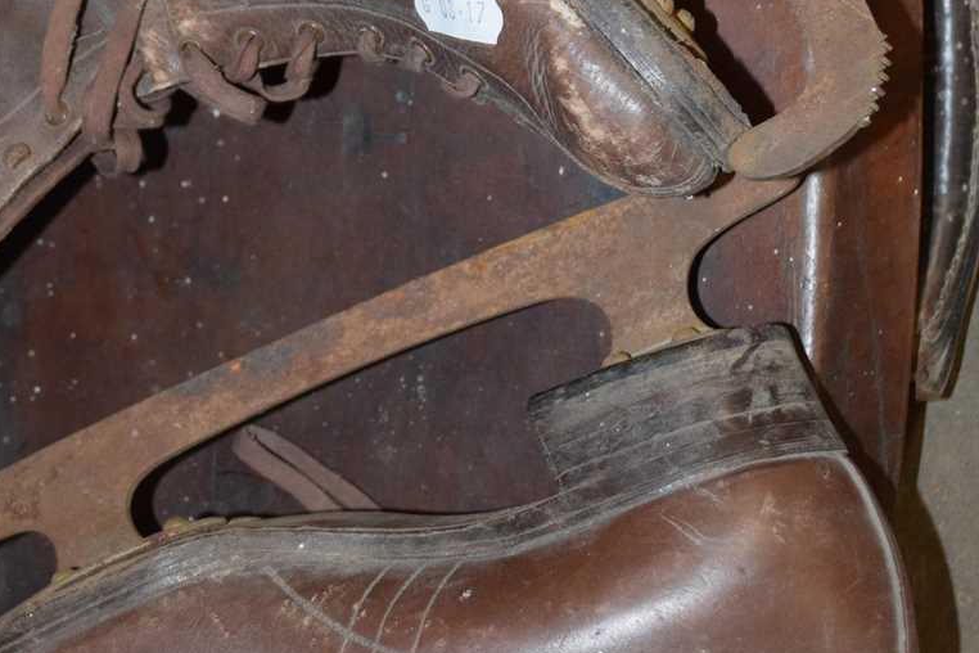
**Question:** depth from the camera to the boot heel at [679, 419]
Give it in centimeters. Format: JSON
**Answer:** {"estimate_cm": 80.4}

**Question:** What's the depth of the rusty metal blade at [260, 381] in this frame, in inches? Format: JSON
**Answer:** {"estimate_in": 34.2}

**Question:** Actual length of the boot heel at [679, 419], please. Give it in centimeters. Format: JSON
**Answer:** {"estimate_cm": 8.0}

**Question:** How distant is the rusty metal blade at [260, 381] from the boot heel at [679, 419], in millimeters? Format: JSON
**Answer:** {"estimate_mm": 139}

